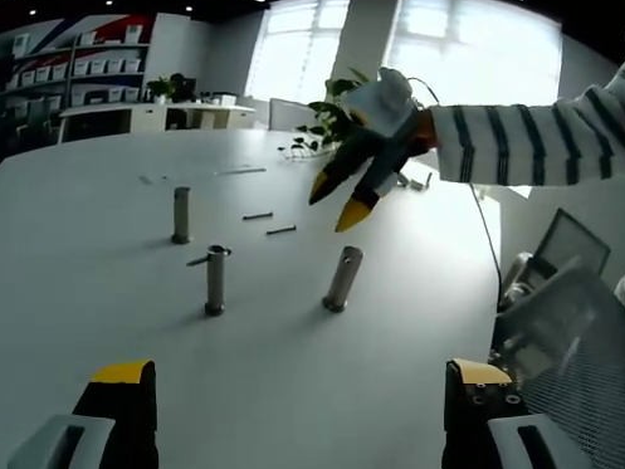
Estimate depth: point 367,91. I need it in cm.

26.5 centimetres

When you look at this photo, can you tell me which of the two, point 185,179 or point 96,357, is positioned farther away from the camera that took it?

Point 185,179

Say the depth of point 157,92. I need it in cm.

247.7 centimetres

Point 224,87 is how far from the camera, in cm?

420.5 centimetres

